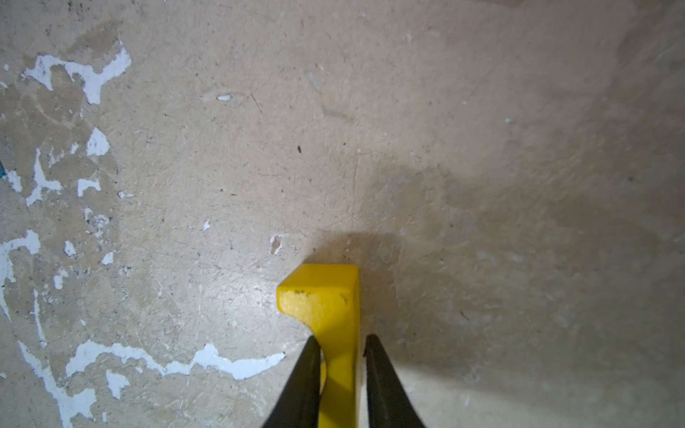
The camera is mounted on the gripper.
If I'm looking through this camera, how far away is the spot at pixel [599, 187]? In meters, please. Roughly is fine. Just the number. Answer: 0.09
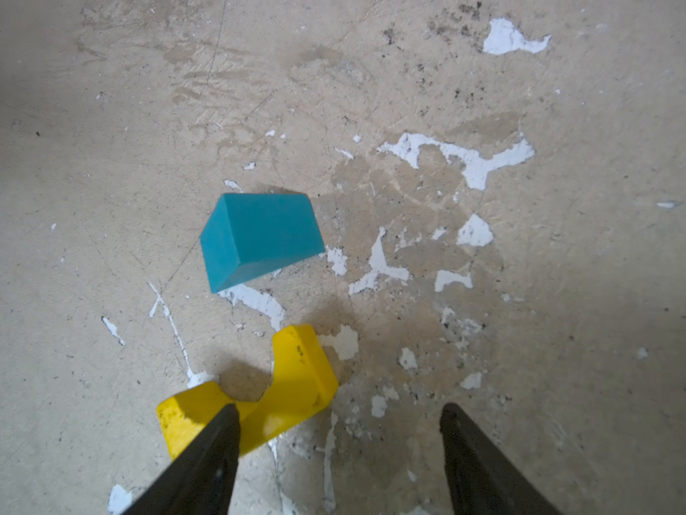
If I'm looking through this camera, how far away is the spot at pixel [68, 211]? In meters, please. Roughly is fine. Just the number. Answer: 0.16
